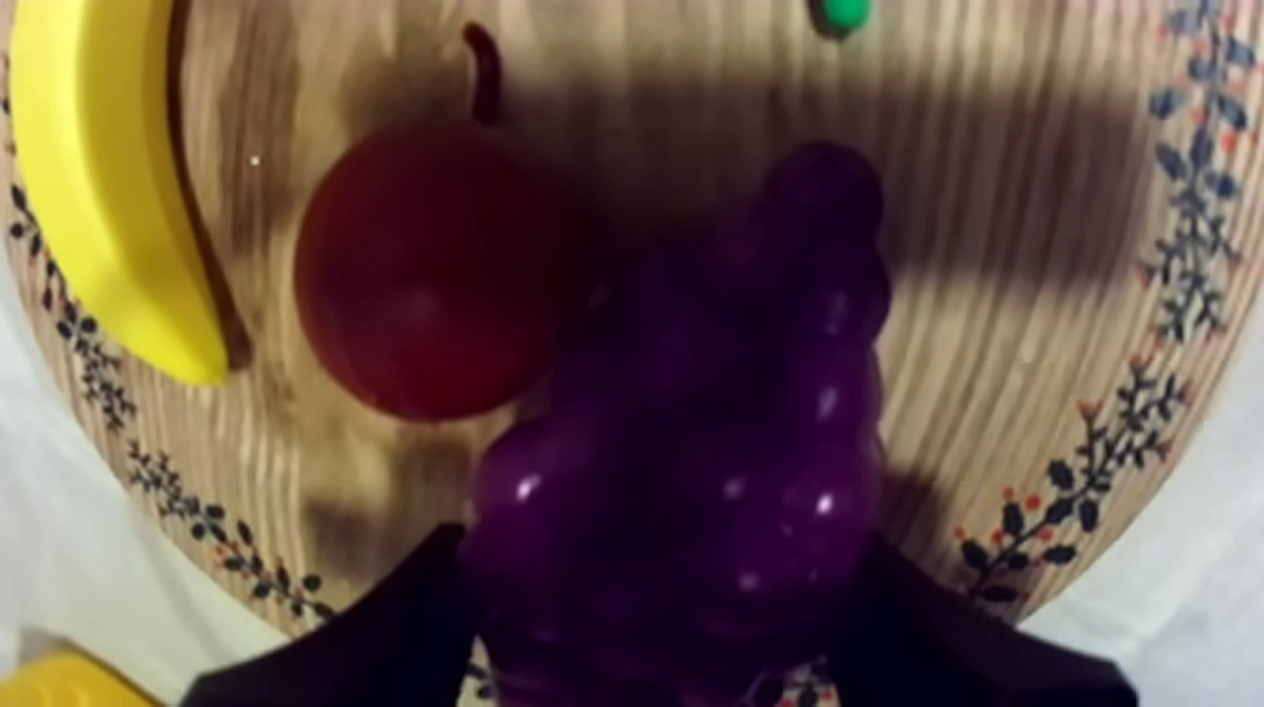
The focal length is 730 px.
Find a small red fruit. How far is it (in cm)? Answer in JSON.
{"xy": [433, 273], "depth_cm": 10.2}
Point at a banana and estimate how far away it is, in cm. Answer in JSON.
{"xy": [104, 168], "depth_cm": 12.1}
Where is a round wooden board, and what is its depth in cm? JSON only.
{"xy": [1054, 245], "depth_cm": 12.3}
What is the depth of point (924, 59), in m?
0.117
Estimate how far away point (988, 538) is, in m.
0.145
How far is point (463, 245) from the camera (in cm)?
10.2
